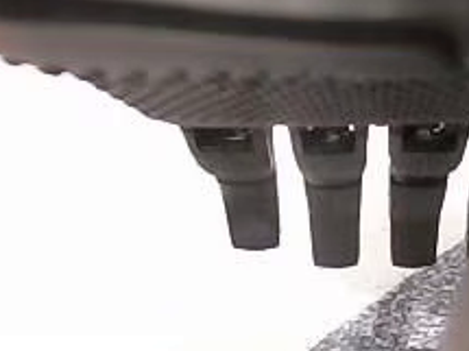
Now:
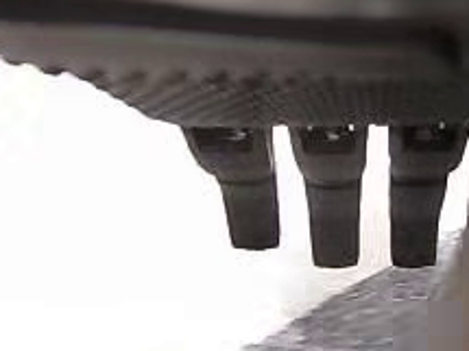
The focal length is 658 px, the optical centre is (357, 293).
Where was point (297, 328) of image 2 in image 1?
[373, 315]
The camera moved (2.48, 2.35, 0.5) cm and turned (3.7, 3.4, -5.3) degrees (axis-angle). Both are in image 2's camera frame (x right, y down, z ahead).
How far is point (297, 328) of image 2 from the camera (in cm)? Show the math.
Same point in image 1: (373, 315)
Lens distortion: small
With the camera's turn undone = (373, 315) rotated by (-3.7, -3.4, 5.3) degrees = (330, 357)
Shift in x = 330 - 297 = 33 px
Pixels from centre = 330 - 357 = -27 px
Depth = (focal length * move right - pixels from centre * move ahead) / shift = (658 * 2.48 - (-27) * 0.5) / 33 = (1631.84 - (-13.5)) / 33 = 1645.34 / 33 = 49.9 cm
